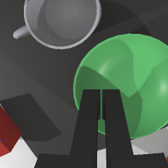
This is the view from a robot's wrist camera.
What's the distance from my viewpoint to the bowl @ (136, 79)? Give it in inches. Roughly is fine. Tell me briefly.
The bowl @ (136, 79) lies at roughly 12 in from the camera.
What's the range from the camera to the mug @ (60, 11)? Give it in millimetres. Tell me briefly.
The camera is separated from the mug @ (60, 11) by 269 mm.
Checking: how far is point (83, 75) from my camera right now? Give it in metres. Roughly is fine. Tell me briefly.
From the lens, point (83, 75) is about 0.28 m away.
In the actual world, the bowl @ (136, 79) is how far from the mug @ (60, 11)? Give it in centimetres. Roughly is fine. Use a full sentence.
In the real scene, the bowl @ (136, 79) and the mug @ (60, 11) are separated by 16 cm, point to point.
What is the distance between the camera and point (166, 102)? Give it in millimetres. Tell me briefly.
Point (166, 102) lies at roughly 277 mm from the camera.
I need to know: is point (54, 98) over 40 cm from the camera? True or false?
false
